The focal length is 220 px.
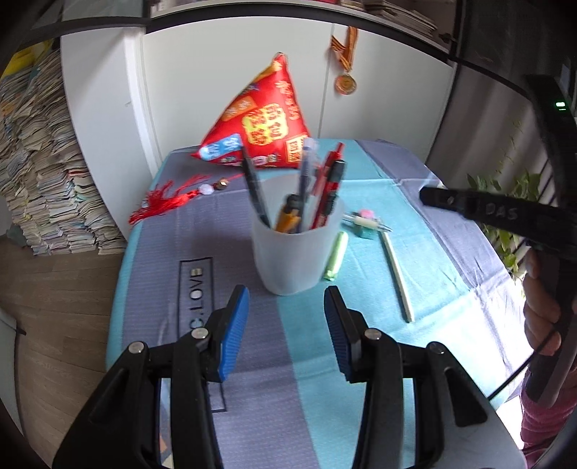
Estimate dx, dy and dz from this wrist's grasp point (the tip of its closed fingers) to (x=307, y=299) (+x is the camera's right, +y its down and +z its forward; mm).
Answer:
(18, 30, 84)

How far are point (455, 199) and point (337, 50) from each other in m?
0.59

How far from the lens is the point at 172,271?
21.9 centimetres

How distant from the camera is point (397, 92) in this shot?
576 mm

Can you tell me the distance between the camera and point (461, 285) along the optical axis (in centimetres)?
22.9

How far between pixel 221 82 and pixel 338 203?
0.54 meters

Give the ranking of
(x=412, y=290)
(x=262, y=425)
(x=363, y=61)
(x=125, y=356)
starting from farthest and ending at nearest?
(x=363, y=61) → (x=412, y=290) → (x=262, y=425) → (x=125, y=356)

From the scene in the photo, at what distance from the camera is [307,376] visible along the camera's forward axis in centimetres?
16.2

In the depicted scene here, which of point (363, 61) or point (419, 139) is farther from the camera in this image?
point (419, 139)

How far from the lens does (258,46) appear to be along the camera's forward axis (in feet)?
1.37

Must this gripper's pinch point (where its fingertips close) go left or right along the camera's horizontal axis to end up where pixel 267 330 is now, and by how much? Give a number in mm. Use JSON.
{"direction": "left", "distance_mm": 21}

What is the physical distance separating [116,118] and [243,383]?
0.67 m

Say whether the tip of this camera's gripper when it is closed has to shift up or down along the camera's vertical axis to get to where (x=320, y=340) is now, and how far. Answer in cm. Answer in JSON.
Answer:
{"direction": "down", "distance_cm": 6.1}

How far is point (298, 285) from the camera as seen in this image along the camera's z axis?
20.7 cm

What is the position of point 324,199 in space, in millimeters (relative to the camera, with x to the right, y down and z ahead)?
(27, -29, 174)

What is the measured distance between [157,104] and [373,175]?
0.60 metres

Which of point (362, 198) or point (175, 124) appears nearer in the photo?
point (362, 198)

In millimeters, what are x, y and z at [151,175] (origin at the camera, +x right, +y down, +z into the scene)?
(-427, -184, 568)

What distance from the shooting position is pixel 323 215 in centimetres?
18.1

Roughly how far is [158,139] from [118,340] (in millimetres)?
606

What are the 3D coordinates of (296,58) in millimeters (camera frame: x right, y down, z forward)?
(19, -486, 466)

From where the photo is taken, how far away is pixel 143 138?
48.9 centimetres

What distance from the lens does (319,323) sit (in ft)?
0.65

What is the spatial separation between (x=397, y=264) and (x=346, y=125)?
22.93 inches

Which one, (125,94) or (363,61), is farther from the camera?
(363,61)

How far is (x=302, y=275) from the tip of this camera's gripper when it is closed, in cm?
6.5

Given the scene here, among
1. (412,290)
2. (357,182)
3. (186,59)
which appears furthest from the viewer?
(186,59)
